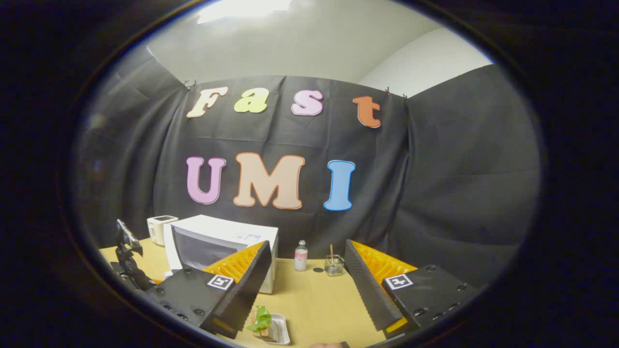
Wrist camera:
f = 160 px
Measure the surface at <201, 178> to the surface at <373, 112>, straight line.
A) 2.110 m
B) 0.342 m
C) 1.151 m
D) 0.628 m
C
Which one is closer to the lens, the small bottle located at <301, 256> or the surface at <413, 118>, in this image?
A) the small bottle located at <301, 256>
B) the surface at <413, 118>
A
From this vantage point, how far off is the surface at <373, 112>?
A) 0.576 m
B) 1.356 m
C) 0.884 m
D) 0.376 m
C
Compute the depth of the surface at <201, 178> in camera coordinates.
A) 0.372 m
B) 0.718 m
B
